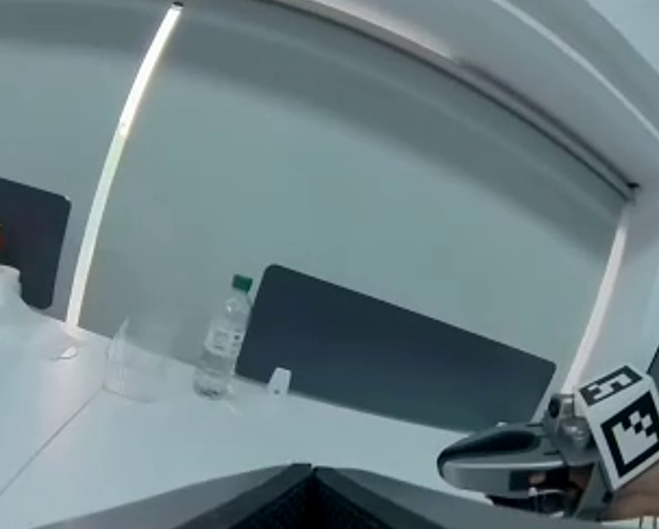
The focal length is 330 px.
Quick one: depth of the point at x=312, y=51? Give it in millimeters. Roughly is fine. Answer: 887 mm.
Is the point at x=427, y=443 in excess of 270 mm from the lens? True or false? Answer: True.
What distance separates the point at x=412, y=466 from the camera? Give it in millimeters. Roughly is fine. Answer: 512 mm.
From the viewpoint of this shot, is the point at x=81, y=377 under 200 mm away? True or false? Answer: False.
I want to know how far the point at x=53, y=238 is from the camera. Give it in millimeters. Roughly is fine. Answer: 519 mm.
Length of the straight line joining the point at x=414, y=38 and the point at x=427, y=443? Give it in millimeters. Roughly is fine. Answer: 1121 mm.
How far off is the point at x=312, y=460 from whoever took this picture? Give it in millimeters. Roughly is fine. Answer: 439 mm.
